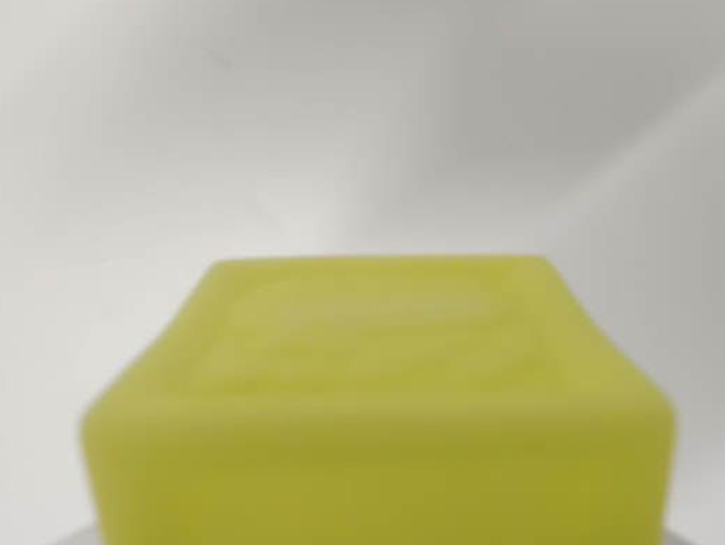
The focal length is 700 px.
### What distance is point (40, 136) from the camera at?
roughly 22.2 cm

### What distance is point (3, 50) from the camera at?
roughly 21.6 cm

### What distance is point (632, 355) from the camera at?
roughly 23.2 cm

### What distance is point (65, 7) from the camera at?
roughly 21.2 cm

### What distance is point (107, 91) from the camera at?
roughly 21.7 cm

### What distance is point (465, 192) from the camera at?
roughly 22.1 cm

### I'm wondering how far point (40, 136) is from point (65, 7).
roughly 3.9 cm

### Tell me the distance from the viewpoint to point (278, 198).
roughly 22.4 cm

